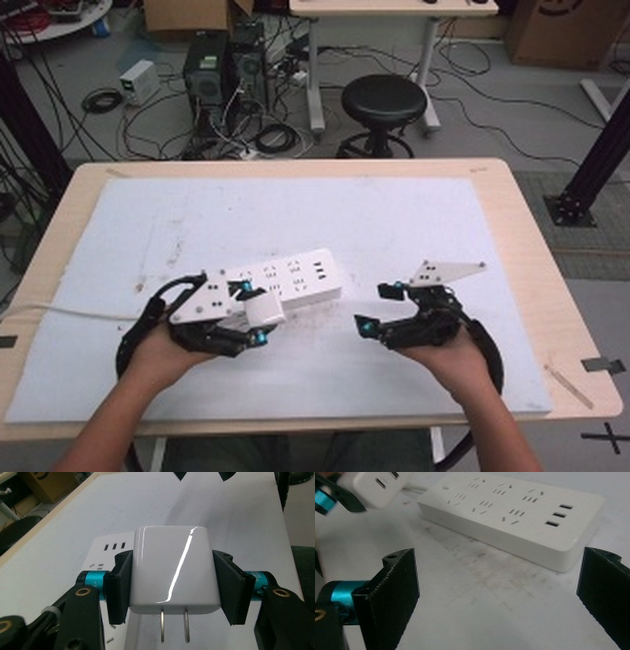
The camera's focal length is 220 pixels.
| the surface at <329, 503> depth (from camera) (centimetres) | 19 |
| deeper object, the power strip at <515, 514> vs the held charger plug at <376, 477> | power strip |
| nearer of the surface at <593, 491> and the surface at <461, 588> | surface at <461, 588> |
